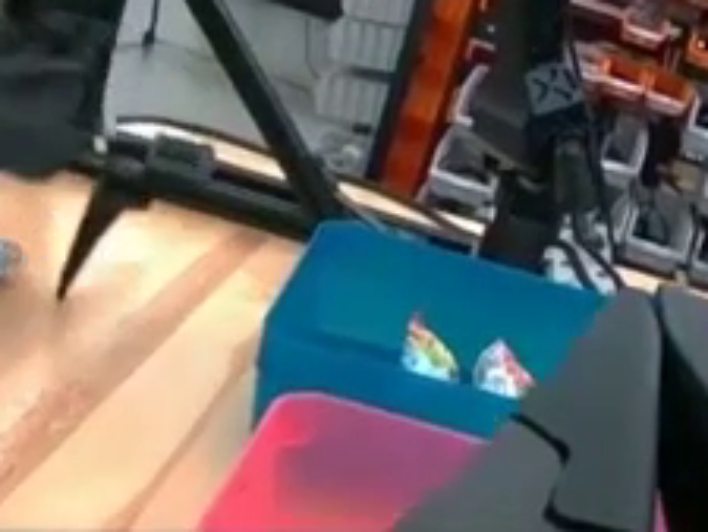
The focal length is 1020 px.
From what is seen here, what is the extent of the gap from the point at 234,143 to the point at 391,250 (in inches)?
13.24

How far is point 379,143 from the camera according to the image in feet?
9.06

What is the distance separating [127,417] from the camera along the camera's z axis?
496 millimetres

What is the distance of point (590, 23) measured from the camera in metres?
2.25

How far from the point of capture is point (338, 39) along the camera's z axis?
9.362ft

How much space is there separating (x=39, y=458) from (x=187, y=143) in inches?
16.26

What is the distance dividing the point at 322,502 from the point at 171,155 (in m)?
0.44

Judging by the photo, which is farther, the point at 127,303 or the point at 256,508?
the point at 127,303

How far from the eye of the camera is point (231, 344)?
1.927 feet

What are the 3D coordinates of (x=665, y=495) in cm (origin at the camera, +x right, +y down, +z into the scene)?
(2.8, 2.1, 9.0)

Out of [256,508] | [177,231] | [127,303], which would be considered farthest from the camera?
[177,231]

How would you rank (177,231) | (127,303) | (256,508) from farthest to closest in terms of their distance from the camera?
1. (177,231)
2. (127,303)
3. (256,508)

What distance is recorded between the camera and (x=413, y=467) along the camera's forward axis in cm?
41.3

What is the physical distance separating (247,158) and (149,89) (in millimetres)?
2620

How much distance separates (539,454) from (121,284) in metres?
0.57

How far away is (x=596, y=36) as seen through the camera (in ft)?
7.38

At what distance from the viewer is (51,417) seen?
484 millimetres

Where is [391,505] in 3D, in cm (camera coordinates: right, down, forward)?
(1.7, 9.4, 41.8)

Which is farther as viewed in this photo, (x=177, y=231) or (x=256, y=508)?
(x=177, y=231)

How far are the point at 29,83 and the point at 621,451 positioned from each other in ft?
1.57

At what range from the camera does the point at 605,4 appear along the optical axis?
2222 millimetres

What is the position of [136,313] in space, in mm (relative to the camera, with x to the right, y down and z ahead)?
(-114, 24, 593)
